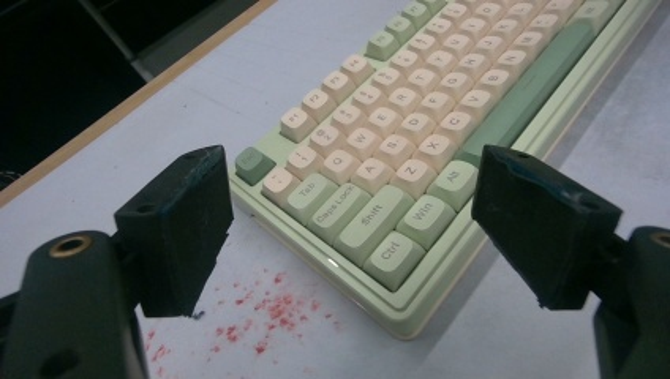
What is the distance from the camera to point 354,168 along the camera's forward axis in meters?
0.183

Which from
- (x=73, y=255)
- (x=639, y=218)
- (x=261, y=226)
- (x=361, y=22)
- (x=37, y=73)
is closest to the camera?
(x=73, y=255)

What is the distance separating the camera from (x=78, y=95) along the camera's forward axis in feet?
4.667

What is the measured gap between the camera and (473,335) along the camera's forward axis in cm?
14.1

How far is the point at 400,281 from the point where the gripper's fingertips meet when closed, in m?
0.059

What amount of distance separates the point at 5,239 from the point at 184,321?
236mm

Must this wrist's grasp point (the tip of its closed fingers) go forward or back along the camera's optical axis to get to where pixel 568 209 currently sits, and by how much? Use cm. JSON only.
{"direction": "back", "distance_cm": 3.5}

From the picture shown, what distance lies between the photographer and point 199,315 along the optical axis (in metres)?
0.190

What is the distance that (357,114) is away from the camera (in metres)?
0.199

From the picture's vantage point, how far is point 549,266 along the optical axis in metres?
0.078

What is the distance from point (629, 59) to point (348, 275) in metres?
0.212

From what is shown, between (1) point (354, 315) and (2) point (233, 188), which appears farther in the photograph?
(2) point (233, 188)

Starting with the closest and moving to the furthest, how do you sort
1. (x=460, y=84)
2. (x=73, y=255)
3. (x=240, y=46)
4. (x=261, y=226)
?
(x=73, y=255) → (x=460, y=84) → (x=261, y=226) → (x=240, y=46)

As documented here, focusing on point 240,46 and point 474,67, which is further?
point 240,46

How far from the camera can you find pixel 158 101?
0.377 meters

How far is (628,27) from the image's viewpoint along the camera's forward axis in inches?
7.62

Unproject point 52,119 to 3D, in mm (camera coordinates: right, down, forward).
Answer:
(-1185, -298, 1426)

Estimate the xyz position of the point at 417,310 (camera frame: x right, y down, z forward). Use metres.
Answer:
(0.033, 0.048, 0.138)

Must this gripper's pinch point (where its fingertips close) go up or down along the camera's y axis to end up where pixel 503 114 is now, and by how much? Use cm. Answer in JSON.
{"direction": "up", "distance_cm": 3.4}

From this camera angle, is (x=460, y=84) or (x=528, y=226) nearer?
(x=528, y=226)

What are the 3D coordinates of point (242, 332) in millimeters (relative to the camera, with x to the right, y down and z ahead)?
(-48, 73, 176)

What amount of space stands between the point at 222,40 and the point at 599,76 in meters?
0.434

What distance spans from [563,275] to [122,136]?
396 mm

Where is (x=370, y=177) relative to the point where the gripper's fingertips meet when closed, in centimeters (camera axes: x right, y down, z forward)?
(1.3, -0.2, 6.3)

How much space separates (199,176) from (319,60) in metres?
0.260

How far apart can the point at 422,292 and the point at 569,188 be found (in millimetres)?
77

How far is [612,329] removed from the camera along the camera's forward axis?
65mm
